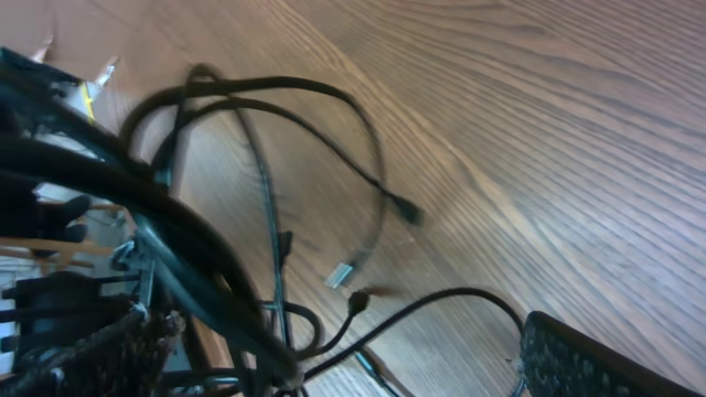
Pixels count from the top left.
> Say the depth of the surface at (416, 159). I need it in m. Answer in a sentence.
From the viewpoint of this photo, the surface at (416, 159) is 0.33 metres away.
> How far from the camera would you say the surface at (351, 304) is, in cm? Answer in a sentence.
The distance from the camera to the surface at (351, 304) is 34 centimetres.
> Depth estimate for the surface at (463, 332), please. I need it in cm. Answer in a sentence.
From the lens, the surface at (463, 332) is about 28 centimetres away.
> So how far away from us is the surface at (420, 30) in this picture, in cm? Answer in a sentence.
The camera sees the surface at (420, 30) at a depth of 36 centimetres.
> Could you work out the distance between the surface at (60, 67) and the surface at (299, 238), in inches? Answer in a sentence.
A straight line from the surface at (60, 67) to the surface at (299, 238) would be 26 inches long.
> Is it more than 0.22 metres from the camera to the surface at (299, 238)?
Yes.
